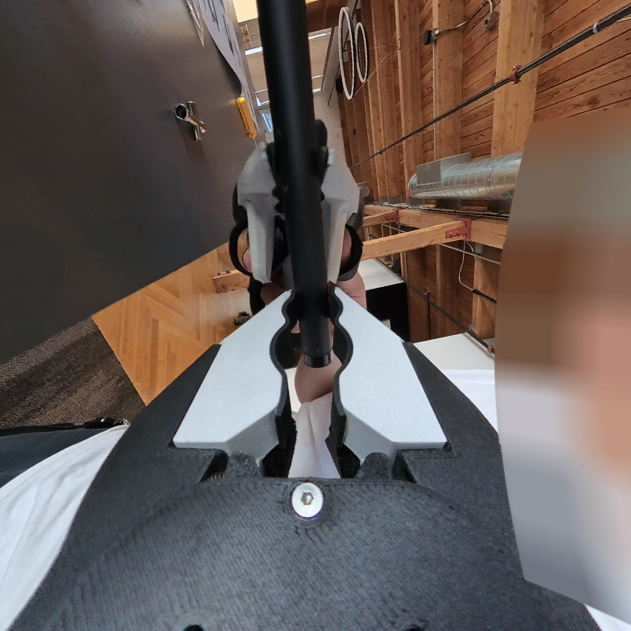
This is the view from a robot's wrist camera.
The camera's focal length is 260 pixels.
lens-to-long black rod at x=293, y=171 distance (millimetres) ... 104
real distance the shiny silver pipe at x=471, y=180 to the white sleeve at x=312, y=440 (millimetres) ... 3013
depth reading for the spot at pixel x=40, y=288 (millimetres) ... 79
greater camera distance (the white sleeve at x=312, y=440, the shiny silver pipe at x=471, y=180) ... shiny silver pipe
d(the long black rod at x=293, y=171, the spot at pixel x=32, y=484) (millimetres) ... 323
